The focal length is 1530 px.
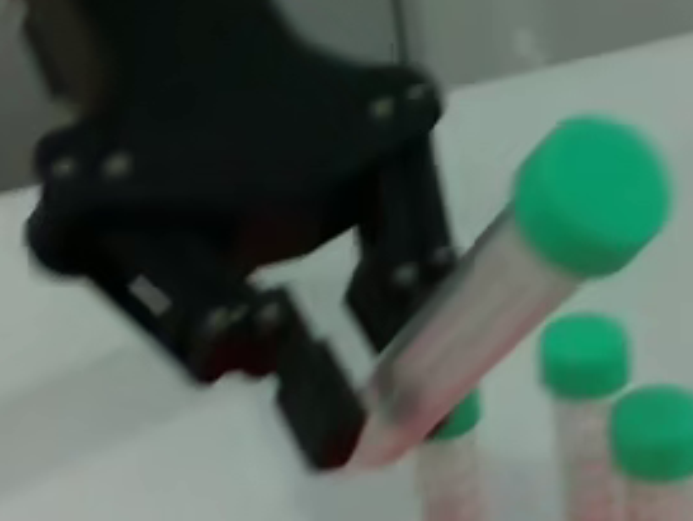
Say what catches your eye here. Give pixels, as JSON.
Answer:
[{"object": "test tube", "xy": [486, 308]}]

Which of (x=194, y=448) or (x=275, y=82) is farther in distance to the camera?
(x=194, y=448)

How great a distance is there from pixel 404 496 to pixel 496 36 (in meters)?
1.12

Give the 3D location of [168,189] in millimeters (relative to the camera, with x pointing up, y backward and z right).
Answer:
(14, -307, -35)

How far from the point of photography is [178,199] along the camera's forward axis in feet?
1.01

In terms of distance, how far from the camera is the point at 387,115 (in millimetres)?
327

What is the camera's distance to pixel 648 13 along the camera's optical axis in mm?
1177

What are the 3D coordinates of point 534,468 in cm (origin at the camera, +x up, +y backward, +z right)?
(-7.1, -51.9, 6.4)

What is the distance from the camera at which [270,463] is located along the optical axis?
543 mm

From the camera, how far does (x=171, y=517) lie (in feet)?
1.72

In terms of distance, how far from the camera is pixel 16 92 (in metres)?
2.06

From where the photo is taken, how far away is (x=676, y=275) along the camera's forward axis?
617 mm

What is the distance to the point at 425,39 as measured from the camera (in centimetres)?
190.6

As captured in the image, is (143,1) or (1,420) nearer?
(143,1)

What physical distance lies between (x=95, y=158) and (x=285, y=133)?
0.129ft

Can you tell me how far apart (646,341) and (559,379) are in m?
0.23

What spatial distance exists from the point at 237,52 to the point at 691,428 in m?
0.12
